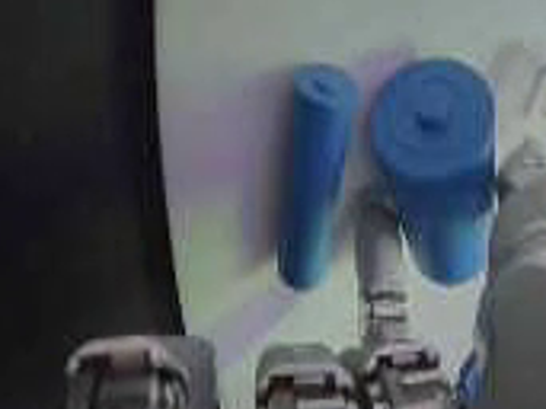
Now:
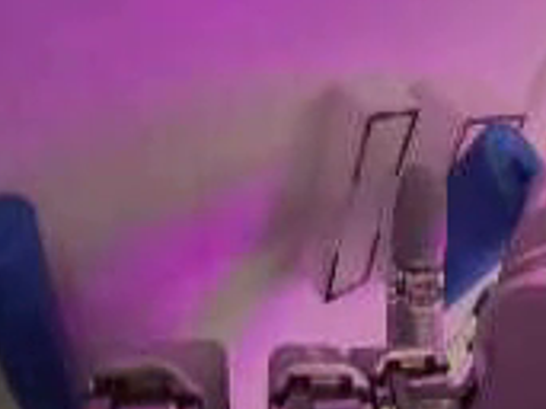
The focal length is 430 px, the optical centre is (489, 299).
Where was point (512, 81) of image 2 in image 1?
out of view
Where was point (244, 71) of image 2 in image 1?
[444, 21]
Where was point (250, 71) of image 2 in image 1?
[448, 21]
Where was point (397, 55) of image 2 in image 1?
[540, 26]
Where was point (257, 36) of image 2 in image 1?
out of view
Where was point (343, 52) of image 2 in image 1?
[507, 18]
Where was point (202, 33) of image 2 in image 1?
out of view
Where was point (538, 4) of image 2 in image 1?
out of view
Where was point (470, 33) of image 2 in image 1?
out of view
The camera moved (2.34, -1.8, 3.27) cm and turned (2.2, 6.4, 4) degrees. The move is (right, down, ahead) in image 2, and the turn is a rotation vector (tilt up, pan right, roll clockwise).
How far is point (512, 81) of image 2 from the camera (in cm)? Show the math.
Match in image 1: out of view, so can't triangulate
Estimated depth ≈ 18.1 cm
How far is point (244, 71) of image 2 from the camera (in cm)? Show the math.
Match in image 1: (444, 21)
Lens distortion: too large to triangulate
Estimated depth ≈ 7.9 cm
